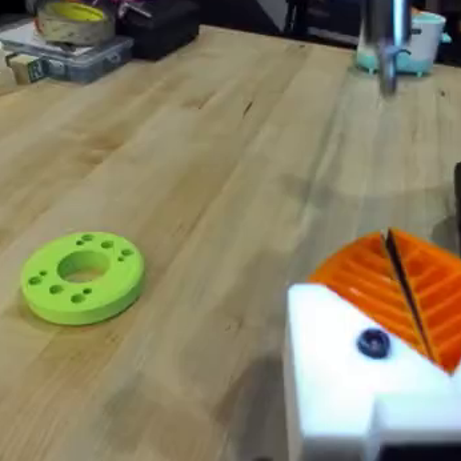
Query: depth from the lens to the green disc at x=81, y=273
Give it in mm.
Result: around 384 millimetres
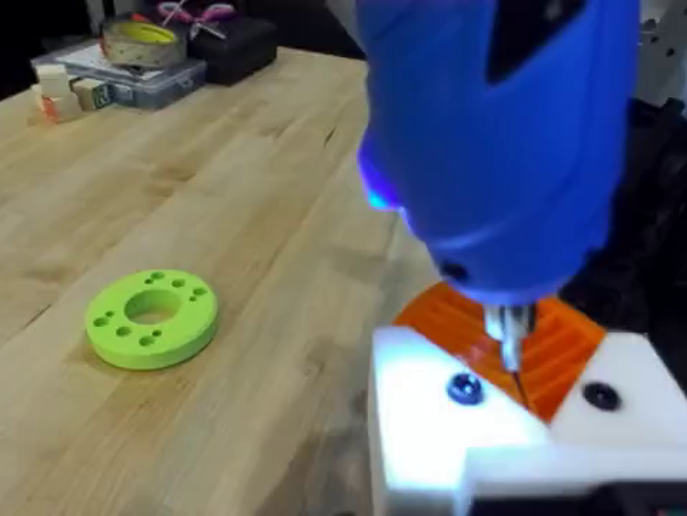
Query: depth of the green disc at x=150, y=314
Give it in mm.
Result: around 384 millimetres
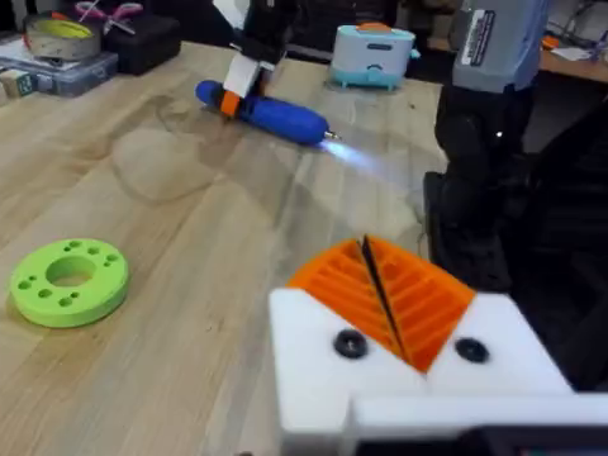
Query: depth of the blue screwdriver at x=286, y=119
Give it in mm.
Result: around 625 millimetres
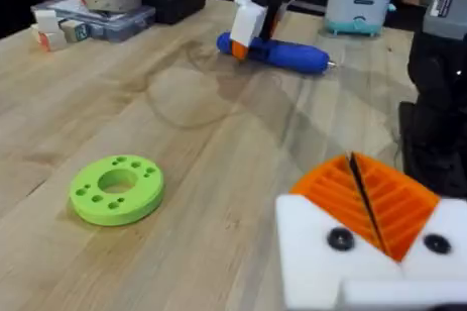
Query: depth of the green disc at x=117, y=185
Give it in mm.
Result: around 385 millimetres
